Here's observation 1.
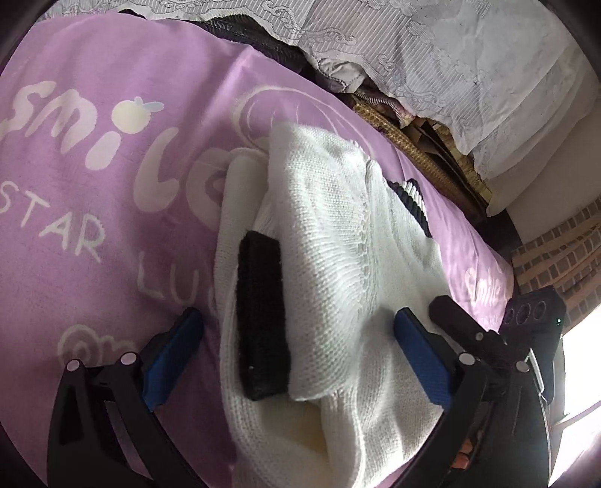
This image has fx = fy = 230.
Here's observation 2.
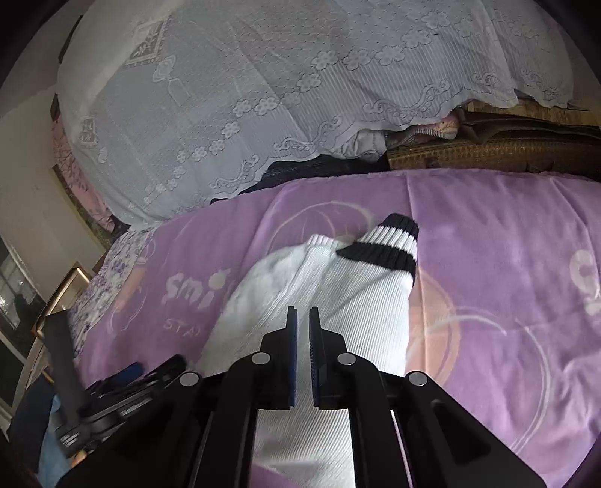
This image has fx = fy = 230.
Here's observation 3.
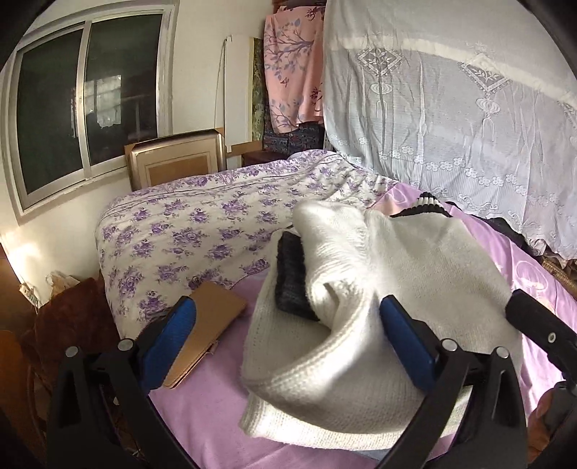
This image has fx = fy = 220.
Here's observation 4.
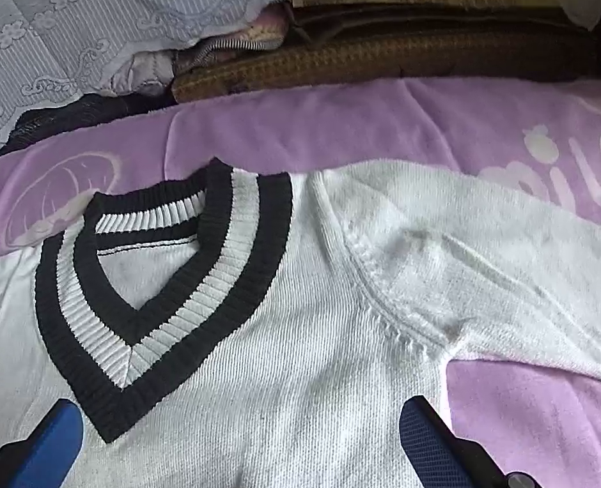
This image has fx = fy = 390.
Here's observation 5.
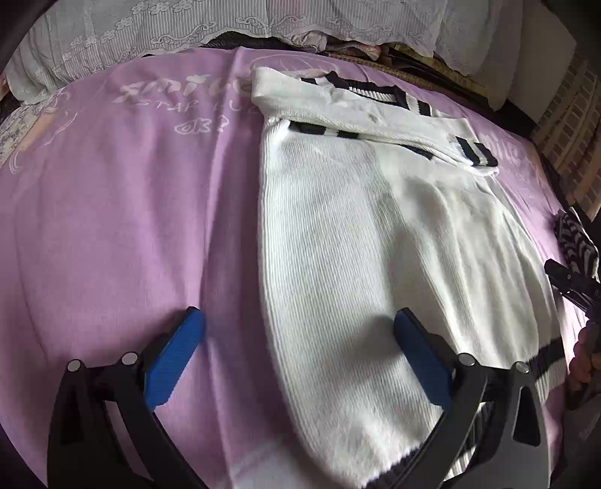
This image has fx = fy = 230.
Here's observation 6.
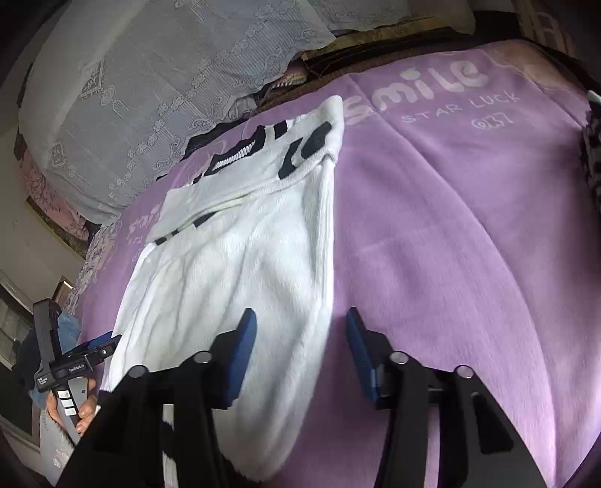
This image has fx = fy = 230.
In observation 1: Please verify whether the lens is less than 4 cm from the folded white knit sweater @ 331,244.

No

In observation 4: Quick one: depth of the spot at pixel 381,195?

27.6 cm

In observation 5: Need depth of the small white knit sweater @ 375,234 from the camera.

13.2 cm

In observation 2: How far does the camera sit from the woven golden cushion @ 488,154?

30.5 cm

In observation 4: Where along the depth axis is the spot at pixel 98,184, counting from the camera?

34.9 cm

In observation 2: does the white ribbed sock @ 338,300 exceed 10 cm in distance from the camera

Yes

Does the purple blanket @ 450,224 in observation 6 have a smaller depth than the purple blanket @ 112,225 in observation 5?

No

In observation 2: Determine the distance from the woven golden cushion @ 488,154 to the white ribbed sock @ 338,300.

42.0 cm

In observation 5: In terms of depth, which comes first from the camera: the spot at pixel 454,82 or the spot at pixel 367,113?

The spot at pixel 367,113

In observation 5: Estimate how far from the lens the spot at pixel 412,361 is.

8.5 cm

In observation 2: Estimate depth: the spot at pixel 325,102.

37.9 cm

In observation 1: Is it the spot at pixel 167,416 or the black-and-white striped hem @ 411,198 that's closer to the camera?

The spot at pixel 167,416

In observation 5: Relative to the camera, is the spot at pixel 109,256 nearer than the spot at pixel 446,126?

Yes

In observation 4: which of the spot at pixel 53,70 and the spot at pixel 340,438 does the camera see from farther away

The spot at pixel 53,70

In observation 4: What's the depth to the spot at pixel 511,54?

49.7 cm

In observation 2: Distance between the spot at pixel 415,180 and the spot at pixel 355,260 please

17.4 cm

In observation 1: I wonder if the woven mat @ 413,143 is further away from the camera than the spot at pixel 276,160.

Yes

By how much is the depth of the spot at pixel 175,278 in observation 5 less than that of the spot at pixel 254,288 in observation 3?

23.2 cm

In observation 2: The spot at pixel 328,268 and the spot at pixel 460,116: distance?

42.8 cm

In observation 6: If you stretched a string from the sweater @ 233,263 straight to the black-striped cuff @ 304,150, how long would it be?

14.6 cm

